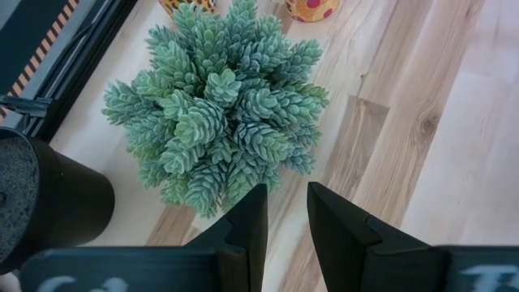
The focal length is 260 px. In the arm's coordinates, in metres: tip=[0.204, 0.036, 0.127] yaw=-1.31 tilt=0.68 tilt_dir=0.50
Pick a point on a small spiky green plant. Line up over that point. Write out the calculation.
Small spiky green plant: at (216, 112)
Going straight down, the gripper lands at: (302, 215)
Error right in the image ≈ -0.038 m
Error up in the image ≈ 0.047 m
Image right, in the arm's axes = (cos(yaw), sin(yaw)) = (cos(-1.31), sin(-1.31)) = (0.258, -0.966)
Image up, in the arm's axes = (-sin(yaw), cos(yaw)) = (0.966, 0.258)
Move = error right * image right + error up * image up = -0.038 * (0.258, -0.966) + 0.047 * (0.966, 0.258) = (0.036, 0.049) m
New position = tip + move = (0.204, 0.036) + (0.036, 0.049) = (0.240, 0.085) m
Distance to move = sqrt(0.036^2 + 0.049^2) = 0.061 m
Already lined up (within 0.02 m)? 0.061 >= 0.02, so no
